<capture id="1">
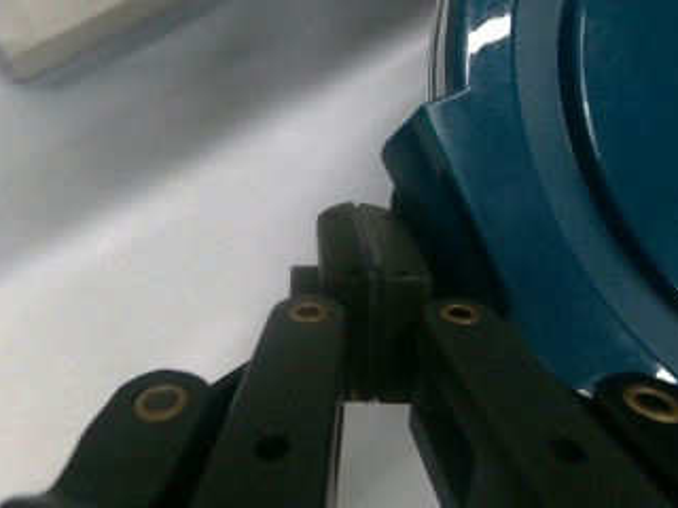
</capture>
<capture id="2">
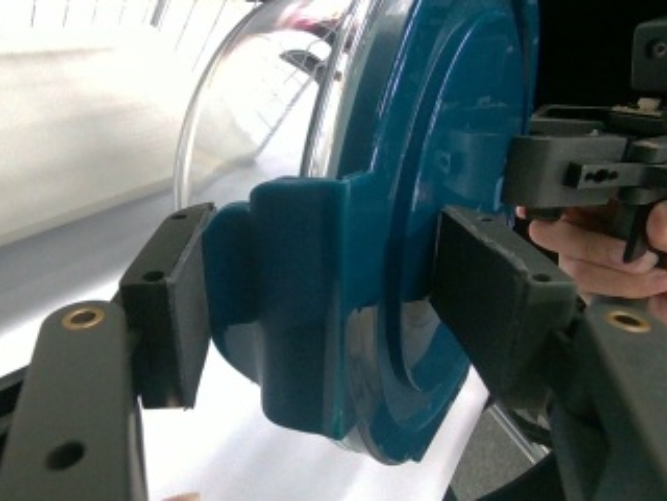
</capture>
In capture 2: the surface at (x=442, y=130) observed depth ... 109 mm
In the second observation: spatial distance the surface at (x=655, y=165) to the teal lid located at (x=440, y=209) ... 103 mm
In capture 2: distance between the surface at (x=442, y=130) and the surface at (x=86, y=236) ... 236 mm
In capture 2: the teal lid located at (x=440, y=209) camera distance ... 116 mm
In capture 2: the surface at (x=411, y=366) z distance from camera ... 125 mm
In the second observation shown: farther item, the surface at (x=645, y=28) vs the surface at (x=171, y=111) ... the surface at (x=171, y=111)
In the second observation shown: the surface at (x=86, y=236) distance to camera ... 265 mm
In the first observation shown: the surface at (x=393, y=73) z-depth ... 145 mm
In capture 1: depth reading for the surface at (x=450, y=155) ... 86 mm
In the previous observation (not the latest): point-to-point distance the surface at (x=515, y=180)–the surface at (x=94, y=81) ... 122 mm
